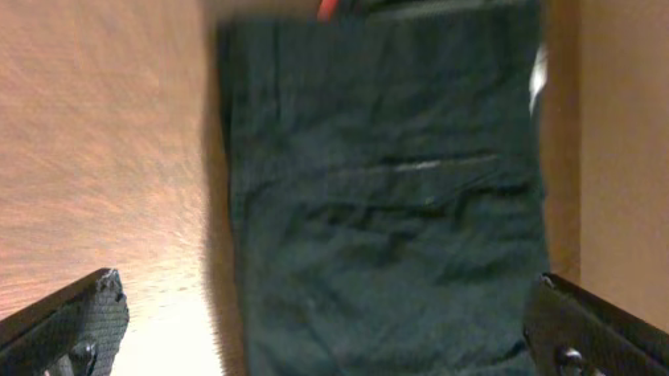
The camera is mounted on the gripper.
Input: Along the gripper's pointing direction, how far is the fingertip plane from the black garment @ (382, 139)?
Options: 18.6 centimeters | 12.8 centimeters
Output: 18.6 centimeters
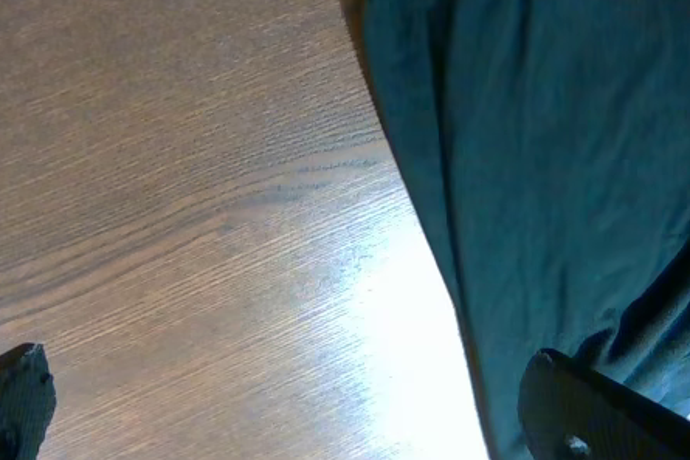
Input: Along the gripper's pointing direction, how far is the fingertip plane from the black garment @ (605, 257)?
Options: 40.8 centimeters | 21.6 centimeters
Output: 21.6 centimeters
